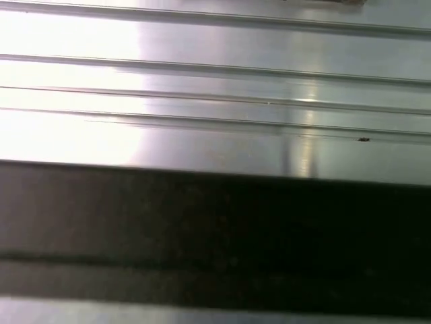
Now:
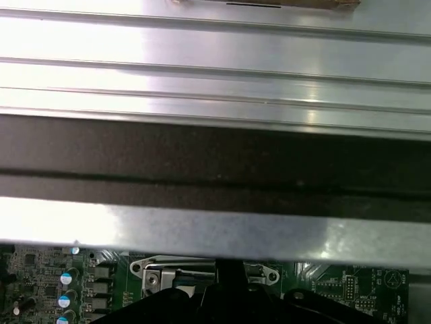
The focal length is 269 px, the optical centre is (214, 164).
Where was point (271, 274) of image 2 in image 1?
hidden
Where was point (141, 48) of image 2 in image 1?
[139, 43]
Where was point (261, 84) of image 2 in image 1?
[264, 83]
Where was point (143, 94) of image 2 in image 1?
[140, 93]
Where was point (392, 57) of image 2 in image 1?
[405, 54]
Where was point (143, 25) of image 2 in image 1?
[139, 20]
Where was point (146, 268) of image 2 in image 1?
hidden
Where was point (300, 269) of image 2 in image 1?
hidden
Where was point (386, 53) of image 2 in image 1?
[398, 50]
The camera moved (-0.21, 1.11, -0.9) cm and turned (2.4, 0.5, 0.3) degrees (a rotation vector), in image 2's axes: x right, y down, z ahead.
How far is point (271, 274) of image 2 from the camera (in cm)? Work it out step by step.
In image 1: hidden, so can't triangulate
Depth by eye ≈ 18.4 cm
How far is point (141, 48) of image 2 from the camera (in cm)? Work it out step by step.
In image 1: (139, 43)
Lens distortion: small
With the camera's turn undone = (139, 43) rotated by (-2.4, -0.5, -0.3) degrees = (137, 56)
Parallax in y = 56 - 48 = 8 px, too small to triangulate
Depth by eye ≈ 21.5 cm
